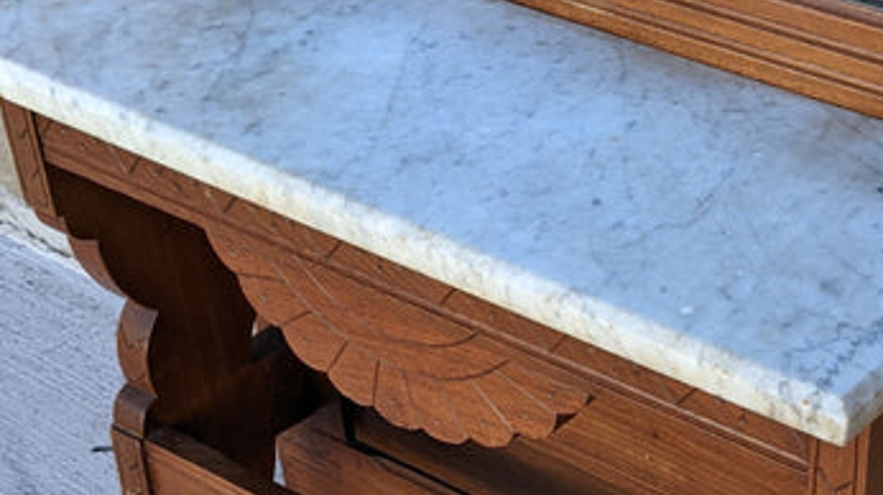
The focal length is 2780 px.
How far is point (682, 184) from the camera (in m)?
1.820
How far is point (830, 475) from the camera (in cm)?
176.3
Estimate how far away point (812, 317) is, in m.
1.712
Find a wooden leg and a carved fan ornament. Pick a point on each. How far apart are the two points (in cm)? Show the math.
Wooden leg: at (177, 386), depth ≈ 233.9 cm
Carved fan ornament: at (401, 350), depth ≈ 198.9 cm
Gap across the image ≈ 22.5 cm
Depth gap = 233.9 - 198.9 = 35.0 cm
Straight-line distance = √(gap across the image² + depth gap²) = √(22.5² + 35.0²) = 41.6 cm
